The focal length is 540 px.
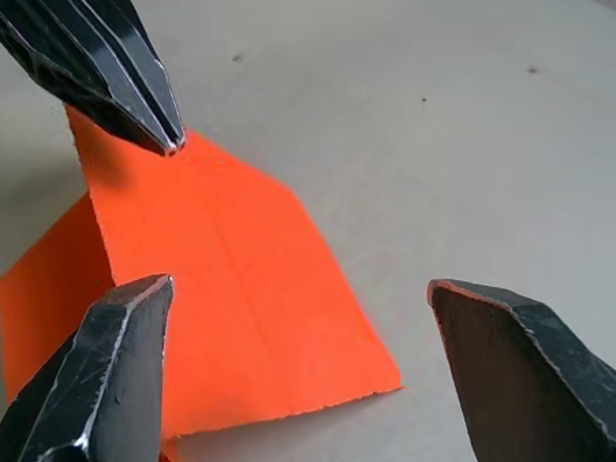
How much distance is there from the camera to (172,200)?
0.15 m

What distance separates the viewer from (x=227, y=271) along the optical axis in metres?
0.15

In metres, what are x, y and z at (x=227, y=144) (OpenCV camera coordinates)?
(-0.031, -0.034, 0.206)

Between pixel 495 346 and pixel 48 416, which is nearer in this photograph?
pixel 48 416

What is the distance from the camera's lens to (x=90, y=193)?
0.15 meters

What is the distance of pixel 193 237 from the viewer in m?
0.15

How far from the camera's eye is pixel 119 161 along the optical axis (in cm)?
15.3

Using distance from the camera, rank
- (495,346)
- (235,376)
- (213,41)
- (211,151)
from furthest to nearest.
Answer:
1. (213,41)
2. (211,151)
3. (235,376)
4. (495,346)

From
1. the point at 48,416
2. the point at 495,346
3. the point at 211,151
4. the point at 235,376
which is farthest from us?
the point at 211,151

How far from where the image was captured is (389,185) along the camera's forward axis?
194mm

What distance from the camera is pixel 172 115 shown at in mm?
135

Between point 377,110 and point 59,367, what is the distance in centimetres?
17.5

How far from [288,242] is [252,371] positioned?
47mm

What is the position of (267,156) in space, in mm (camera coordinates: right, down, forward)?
(-16, -28, 202)

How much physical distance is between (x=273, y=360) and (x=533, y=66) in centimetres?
17.1

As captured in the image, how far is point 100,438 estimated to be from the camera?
6.1 centimetres

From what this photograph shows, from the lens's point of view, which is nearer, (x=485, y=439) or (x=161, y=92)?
(x=485, y=439)

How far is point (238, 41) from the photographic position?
0.24m

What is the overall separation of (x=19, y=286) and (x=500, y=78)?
0.20 meters

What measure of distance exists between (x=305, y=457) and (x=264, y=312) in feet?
0.13

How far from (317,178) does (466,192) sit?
5.2 cm

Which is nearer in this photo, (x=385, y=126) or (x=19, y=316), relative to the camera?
(x=19, y=316)

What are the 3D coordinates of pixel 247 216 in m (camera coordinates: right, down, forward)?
(-0.019, -0.004, 0.167)
